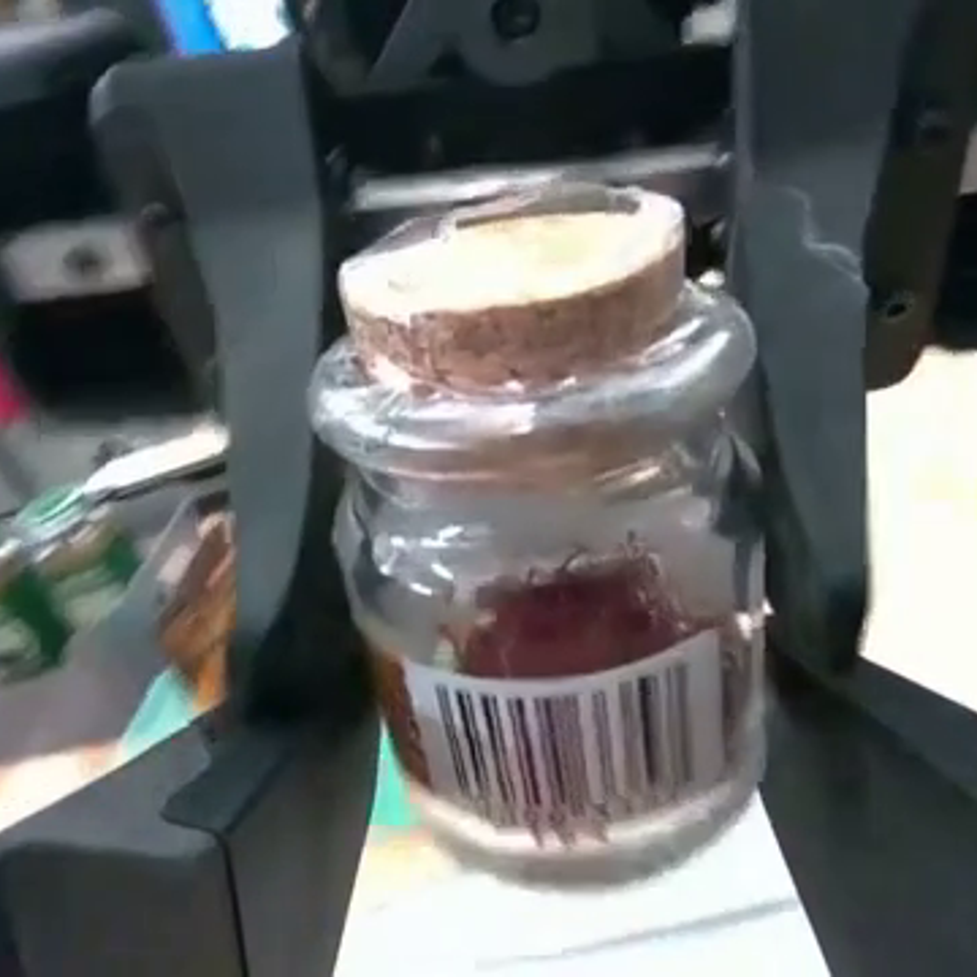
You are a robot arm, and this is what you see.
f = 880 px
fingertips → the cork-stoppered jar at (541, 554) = 0.045 meters
